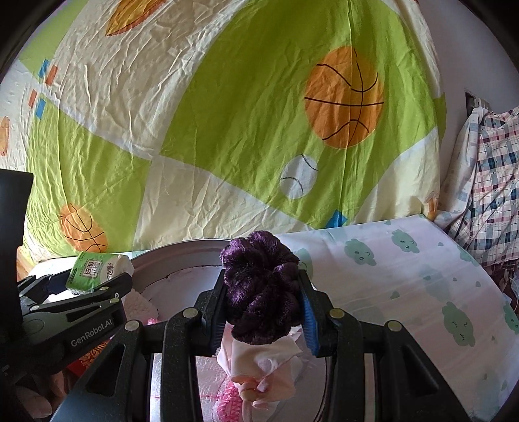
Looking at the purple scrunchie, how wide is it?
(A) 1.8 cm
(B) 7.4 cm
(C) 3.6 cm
(C)
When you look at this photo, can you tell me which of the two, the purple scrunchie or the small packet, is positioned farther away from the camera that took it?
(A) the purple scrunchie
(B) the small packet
(B)
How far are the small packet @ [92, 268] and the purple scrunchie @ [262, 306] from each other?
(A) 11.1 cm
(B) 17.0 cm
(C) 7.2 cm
(B)
